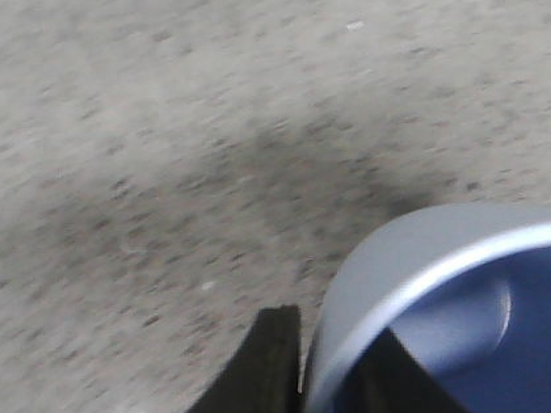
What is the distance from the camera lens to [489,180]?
21.7 cm

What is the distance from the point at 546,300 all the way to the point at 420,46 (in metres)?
0.10

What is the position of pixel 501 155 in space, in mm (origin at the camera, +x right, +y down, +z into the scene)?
(78, -18, 218)

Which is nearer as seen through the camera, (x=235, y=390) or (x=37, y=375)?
(x=235, y=390)

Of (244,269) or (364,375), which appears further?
(244,269)

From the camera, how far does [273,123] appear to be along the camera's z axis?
0.21 meters

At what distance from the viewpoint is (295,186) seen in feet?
0.69

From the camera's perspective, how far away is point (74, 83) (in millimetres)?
205

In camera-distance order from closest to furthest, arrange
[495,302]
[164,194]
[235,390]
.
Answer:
[235,390] < [495,302] < [164,194]

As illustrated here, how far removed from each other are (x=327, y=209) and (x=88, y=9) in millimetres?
98

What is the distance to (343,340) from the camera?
0.319 ft

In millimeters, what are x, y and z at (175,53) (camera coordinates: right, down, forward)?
(-32, -49, 209)

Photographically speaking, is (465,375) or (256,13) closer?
(465,375)

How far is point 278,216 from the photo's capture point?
20.9cm

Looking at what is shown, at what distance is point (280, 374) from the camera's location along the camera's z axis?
0.09m

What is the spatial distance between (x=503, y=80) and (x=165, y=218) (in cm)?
12.4

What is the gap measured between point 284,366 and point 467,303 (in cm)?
10.7

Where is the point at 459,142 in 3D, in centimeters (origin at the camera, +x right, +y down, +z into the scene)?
(6.3, -2.2, 21.7)

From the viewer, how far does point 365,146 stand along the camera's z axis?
8.42 inches

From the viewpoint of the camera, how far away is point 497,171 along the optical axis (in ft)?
0.71

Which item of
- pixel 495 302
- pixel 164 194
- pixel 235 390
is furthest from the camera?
pixel 164 194

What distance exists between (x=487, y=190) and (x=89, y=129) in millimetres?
132

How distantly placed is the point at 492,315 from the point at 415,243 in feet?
0.26
